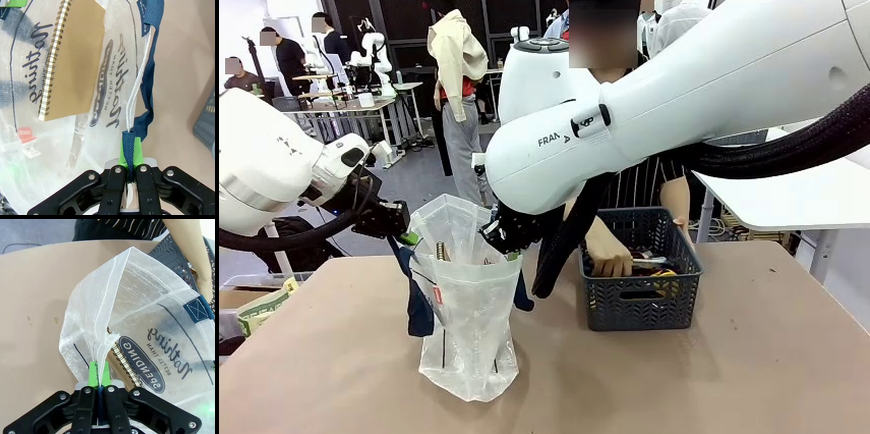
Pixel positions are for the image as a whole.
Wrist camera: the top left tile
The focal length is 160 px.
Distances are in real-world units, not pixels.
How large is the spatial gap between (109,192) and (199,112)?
0.32m

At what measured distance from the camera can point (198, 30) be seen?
0.32m

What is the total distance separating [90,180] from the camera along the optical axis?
95 millimetres

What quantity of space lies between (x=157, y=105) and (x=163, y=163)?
0.426 ft

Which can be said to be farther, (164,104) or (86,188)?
(164,104)

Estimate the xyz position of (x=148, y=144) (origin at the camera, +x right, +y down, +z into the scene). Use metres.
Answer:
(0.091, 0.079, 0.341)

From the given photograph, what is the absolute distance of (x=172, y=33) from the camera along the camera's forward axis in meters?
0.33

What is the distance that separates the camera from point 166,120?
33.6 centimetres

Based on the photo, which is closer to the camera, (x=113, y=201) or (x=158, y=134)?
(x=113, y=201)

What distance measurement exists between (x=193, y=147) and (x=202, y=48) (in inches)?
9.02

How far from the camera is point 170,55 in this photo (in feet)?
1.10

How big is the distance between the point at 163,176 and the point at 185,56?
0.32m

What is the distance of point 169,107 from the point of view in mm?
336

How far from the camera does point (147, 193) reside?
80 millimetres

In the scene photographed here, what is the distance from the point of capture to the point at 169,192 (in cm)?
9.3

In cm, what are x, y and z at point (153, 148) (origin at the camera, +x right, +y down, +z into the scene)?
(10.1, 8.8, 34.0)

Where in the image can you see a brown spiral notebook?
(76,54)
